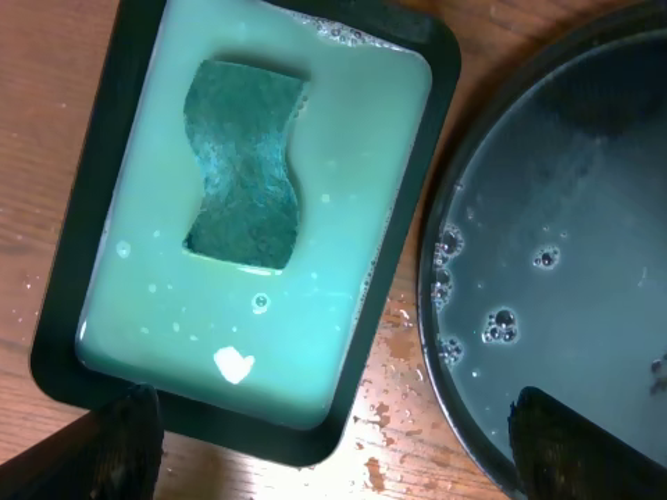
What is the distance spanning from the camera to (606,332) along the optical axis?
0.997 feet

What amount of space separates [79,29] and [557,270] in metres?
0.343

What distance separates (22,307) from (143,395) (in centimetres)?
26.5

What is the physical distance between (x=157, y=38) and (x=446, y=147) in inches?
7.56

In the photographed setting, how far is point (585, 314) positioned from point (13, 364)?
1.265 ft

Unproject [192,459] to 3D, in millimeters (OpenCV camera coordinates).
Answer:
(-97, 143, 308)

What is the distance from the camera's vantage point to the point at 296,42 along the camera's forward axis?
0.276 meters

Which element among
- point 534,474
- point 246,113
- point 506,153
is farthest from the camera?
point 506,153

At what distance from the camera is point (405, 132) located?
28.3 cm

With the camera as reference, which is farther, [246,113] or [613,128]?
[613,128]

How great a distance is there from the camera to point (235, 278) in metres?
0.291

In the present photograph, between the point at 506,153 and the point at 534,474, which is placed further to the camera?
the point at 506,153

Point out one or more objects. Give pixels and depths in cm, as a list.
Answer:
- sponge (243,167): 26.1 cm
- green tray (93,209): 27.3 cm
- black tray (612,209): 29.5 cm

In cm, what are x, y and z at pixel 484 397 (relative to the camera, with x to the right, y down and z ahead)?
(10.2, 10.1, 30.5)

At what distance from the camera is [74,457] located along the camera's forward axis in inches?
2.60

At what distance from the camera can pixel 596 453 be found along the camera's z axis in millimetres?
67

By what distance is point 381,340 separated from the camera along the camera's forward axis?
0.305 m

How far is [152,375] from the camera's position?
29.6 cm
